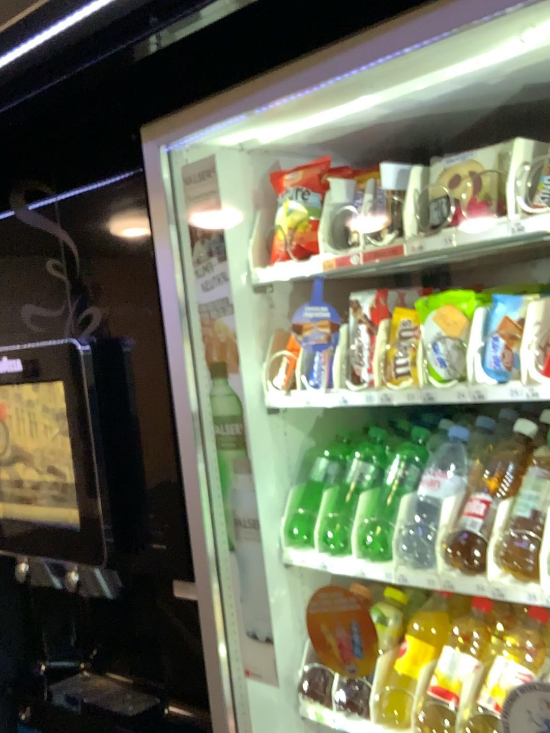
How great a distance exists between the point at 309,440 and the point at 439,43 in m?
0.73

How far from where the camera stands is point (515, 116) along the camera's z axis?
134cm

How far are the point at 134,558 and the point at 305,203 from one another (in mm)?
693

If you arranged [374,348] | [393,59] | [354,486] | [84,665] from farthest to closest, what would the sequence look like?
[84,665]
[354,486]
[374,348]
[393,59]

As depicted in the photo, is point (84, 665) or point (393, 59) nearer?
point (393, 59)

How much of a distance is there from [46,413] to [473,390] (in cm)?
84

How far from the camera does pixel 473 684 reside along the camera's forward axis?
47.4 inches

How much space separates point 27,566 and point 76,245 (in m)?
0.70

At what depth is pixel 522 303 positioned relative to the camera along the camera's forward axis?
3.65 feet

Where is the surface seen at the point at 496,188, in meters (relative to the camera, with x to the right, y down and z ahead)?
(0.29, -0.24, 1.10)

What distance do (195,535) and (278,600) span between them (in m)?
0.20

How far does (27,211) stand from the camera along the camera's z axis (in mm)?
1569

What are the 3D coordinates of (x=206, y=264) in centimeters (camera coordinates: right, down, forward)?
(-10, -15, 125)

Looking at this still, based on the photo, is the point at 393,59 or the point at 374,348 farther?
the point at 374,348

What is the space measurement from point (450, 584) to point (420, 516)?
0.41ft

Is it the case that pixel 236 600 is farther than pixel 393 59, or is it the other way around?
pixel 236 600

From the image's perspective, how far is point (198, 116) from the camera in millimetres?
1188

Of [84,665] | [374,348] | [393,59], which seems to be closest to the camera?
[393,59]

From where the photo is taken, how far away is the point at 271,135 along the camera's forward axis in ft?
4.00

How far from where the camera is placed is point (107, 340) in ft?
4.76

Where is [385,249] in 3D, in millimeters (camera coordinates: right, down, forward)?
(162, -171, 1210)

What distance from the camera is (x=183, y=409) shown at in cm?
128

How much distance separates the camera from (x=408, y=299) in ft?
4.43
